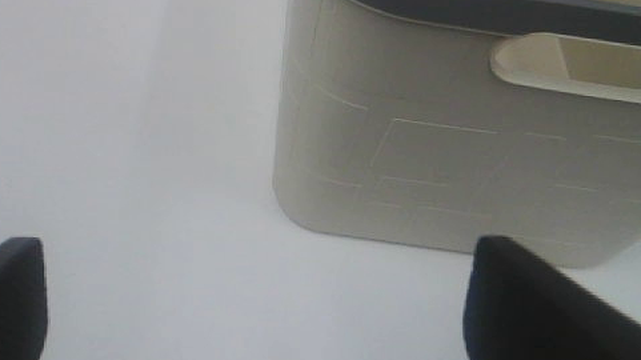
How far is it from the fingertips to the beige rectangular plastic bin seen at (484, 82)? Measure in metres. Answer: About 0.174 metres straight-line.
